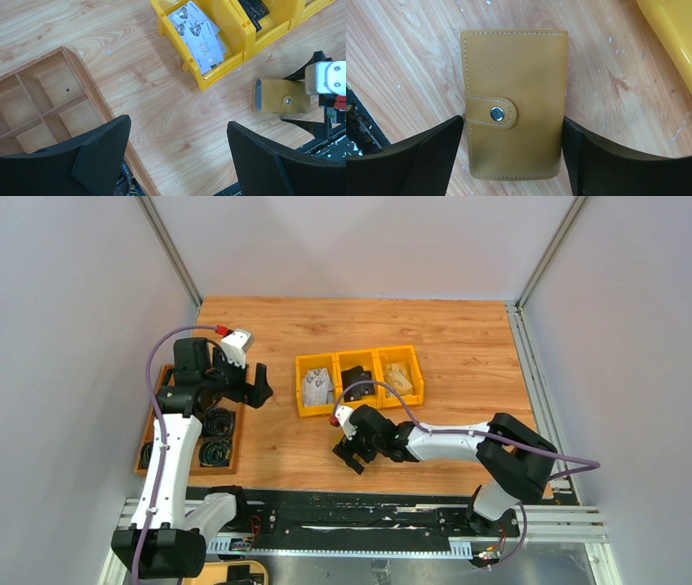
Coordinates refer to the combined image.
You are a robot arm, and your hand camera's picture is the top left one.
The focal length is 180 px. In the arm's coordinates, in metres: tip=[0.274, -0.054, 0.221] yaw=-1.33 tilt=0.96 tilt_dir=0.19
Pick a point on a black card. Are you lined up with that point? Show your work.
Black card: pixel (255, 10)
Where the gripper would land, going straight down: (168, 117)
Gap right in the image ≈ 0.176 m
Gap up in the image ≈ 0.229 m
Image right, in the arm's axes = (cos(yaw), sin(yaw)) = (cos(-1.33), sin(-1.33)) = (0.238, -0.971)
Image up, in the arm's axes = (-sin(yaw), cos(yaw)) = (0.971, 0.238)
Move = gap right × image right + gap up × image up = 0.176 × (0.238, -0.971) + 0.229 × (0.971, 0.238) = (0.264, -0.116) m
Target = tip + move = (0.274, -0.054) + (0.264, -0.116) = (0.538, -0.170) m
Distance to move = √(0.264² + (-0.116)²) = 0.288 m
Lined up (within 0.02 m)? 0.288 ≥ 0.02, so no
